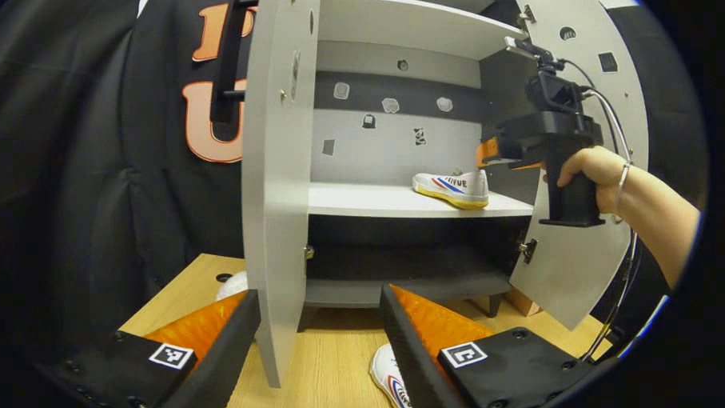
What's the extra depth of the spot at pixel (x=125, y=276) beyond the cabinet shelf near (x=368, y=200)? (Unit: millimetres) 79mm.
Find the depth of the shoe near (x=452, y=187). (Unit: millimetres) 441mm.
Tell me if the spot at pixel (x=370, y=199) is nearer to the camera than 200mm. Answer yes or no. No.
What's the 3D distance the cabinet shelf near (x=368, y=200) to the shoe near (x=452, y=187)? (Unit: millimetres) 156mm.
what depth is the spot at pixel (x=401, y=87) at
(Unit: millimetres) 582mm.
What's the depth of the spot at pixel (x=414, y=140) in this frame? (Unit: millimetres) 628mm.
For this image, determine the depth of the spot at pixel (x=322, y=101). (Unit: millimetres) 561mm.
